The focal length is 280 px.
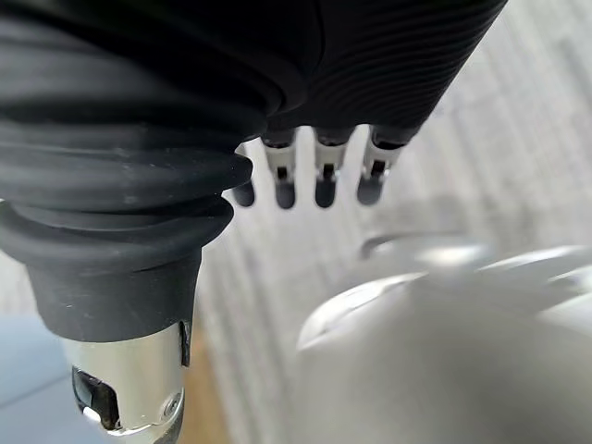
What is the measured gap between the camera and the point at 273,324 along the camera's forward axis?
0.588 m

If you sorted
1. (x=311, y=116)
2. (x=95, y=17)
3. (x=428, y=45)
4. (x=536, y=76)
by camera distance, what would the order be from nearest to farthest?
(x=95, y=17)
(x=428, y=45)
(x=311, y=116)
(x=536, y=76)

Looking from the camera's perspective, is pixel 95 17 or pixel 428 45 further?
pixel 428 45

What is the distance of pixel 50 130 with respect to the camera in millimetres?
41

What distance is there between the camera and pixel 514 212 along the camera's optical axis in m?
0.460

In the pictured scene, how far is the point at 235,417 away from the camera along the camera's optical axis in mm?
620

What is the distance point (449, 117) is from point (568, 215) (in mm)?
243

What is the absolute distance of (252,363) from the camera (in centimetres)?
60.5

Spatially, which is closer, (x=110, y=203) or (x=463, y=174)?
(x=110, y=203)

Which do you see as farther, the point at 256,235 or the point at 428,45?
the point at 256,235

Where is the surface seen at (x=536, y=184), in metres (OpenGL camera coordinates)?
(0.402, 0.080, -0.452)

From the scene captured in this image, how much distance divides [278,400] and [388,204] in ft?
1.494

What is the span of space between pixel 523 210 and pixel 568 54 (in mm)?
265

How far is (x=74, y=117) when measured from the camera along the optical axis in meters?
0.039

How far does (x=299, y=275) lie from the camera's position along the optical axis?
0.569 metres

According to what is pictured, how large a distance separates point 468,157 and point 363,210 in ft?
0.642

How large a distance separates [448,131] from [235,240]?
45.9cm

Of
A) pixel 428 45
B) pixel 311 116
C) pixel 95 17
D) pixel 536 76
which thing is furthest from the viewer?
pixel 536 76

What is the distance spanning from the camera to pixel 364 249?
52.8cm

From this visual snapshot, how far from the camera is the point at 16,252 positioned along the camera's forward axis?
0.048 metres

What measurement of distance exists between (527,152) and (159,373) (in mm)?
598

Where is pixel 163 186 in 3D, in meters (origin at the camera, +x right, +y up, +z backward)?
(-0.022, 0.008, -0.048)

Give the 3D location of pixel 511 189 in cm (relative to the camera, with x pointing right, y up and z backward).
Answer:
(37.0, 7.4, -46.2)
